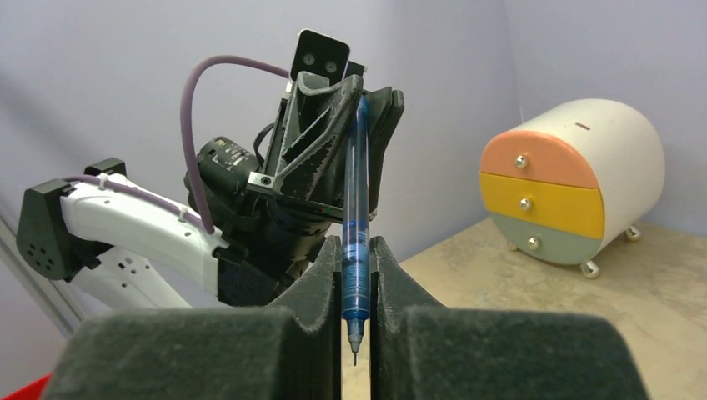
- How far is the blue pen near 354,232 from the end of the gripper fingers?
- 22mm from the fingertips.
